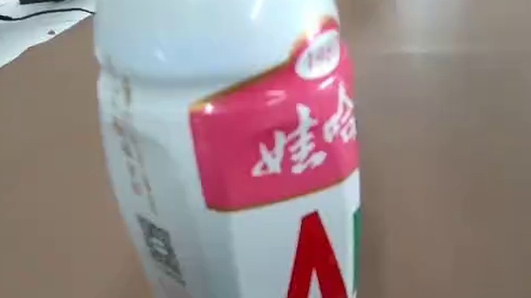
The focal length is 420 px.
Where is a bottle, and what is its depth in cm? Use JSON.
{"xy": [225, 87], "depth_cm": 6.3}
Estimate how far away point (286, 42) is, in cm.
6.4
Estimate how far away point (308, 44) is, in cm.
6.6
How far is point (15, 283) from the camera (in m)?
0.247
